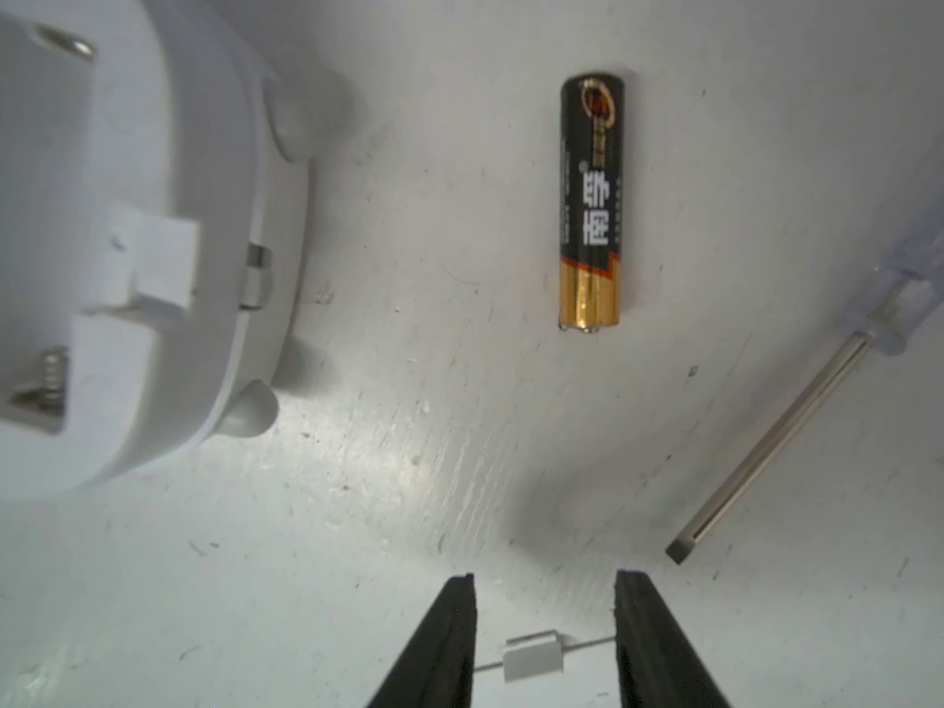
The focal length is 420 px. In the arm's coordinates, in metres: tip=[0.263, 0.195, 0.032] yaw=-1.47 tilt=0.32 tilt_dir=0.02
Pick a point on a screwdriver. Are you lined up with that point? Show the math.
Screwdriver: at (862, 346)
Going straight down, the gripper lands at: (519, 534)
Gap right in the image ≈ 0.086 m
Gap up in the image ≈ 0.050 m
Image right, in the arm's axes = (cos(yaw), sin(yaw)) = (cos(-1.47), sin(-1.47)) = (0.101, -0.995)
Image up, in the arm's axes = (-sin(yaw), cos(yaw)) = (0.995, 0.101)
Move = gap right × image right + gap up × image up = 0.086 × (0.101, -0.995) + 0.050 × (0.995, 0.101) = (0.058, -0.081) m
New position = tip + move = (0.263, 0.195) + (0.058, -0.081) = (0.321, 0.114) m
Length of the move = √(0.058² + (-0.081)²) = 0.100 m
Lined up (within 0.02 m)? 0.100 ≥ 0.02, so no
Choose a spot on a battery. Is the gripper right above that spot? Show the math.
Battery: at (590, 206)
Going straight down, the gripper lands at: (519, 534)
Gap right in the image ≈ 0.015 m
Gap up in the image ≈ 0.079 m
Image right, in the arm's axes = (cos(yaw), sin(yaw)) = (cos(-1.47), sin(-1.47)) = (0.101, -0.995)
Image up, in the arm's axes = (-sin(yaw), cos(yaw)) = (0.995, 0.101)
Move = gap right × image right + gap up × image up = 0.015 × (0.101, -0.995) + 0.079 × (0.995, 0.101) = (0.080, -0.007) m
New position = tip + move = (0.263, 0.195) + (0.080, -0.007) = (0.343, 0.188) m
Length of the move = √(0.080² + (-0.007)²) = 0.080 m
Lined up (within 0.02 m)? 0.080 ≥ 0.02, so no
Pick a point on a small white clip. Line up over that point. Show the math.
Small white clip: at (528, 662)
Going straight down, the gripper lands at: (519, 534)
Gap right in the image ≈ 0.002 m
Gap up in the image ≈ -0.036 m
Image right, in the arm's axes = (cos(yaw), sin(yaw)) = (cos(-1.47), sin(-1.47)) = (0.101, -0.995)
Image up, in the arm's axes = (-sin(yaw), cos(yaw)) = (0.995, 0.101)
Move = gap right × image right + gap up × image up = 0.002 × (0.101, -0.995) + (-0.036) × (0.995, 0.101) = (-0.036, -0.006) m
New position = tip + move = (0.263, 0.195) + (-0.036, -0.006) = (0.227, 0.189) m
Length of the move = √((-0.036)² + (-0.006)²) = 0.036 m
Lined up to begin with (within 0.02 m)? 0.036 ≥ 0.02, so no
